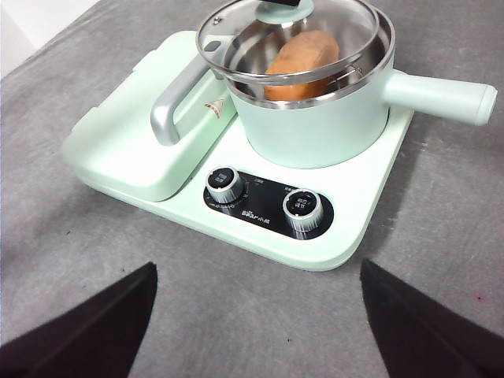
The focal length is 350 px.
### What is the remaining forward travel for the fingers to reach the potato seen at <302, 61>? [cm] Roughly is fine. Format: JSON
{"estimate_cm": 23}

### how far do I still have to push forward to be even with the steamer seen at <315, 117>
[cm] Roughly is fine. Format: JSON
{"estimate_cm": 19}

### What two moves in the plane perpendicular to the gripper's axis would put the TCP in line with the steamer seen at <315, 117>? [cm] Roughly is fine. Format: JSON Use signs: + is right and down.
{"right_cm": 5, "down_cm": -2}

### Need the left-right offset of the potato seen at <302, 61> wrt the fingertips. [cm] Roughly is fine. Format: JSON Positive means right.
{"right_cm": 4}

### In the gripper's frame of reference, is the hovering lid seen at <287, 37> up or down from the jaws' axis, and how much? [cm] Roughly is fine. Format: JSON Count down as positive.
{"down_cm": -8}

### What's the forward offset of the hovering lid seen at <287, 37> from the fingertips along the tool axis? [cm] Roughly is fine. Format: JSON
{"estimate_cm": 27}

### Is the hovering lid seen at <287, 37> left or right of the gripper, and by how much? [cm] Roughly is fine. Format: JSON Use signs: + is right.
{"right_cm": 3}

